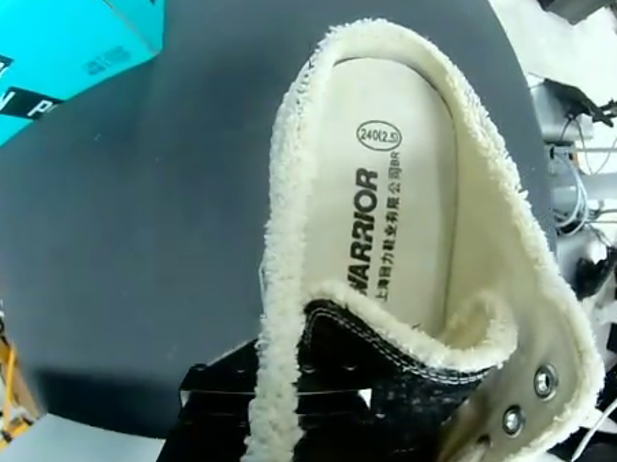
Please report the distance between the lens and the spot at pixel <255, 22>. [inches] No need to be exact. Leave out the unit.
8
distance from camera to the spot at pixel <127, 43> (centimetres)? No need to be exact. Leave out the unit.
17
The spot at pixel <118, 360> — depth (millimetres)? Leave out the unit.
217
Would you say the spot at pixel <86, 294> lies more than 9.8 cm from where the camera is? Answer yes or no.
Yes
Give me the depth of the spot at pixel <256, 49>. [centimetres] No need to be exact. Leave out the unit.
21
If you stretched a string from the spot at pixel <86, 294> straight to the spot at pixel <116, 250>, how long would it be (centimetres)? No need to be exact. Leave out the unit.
6
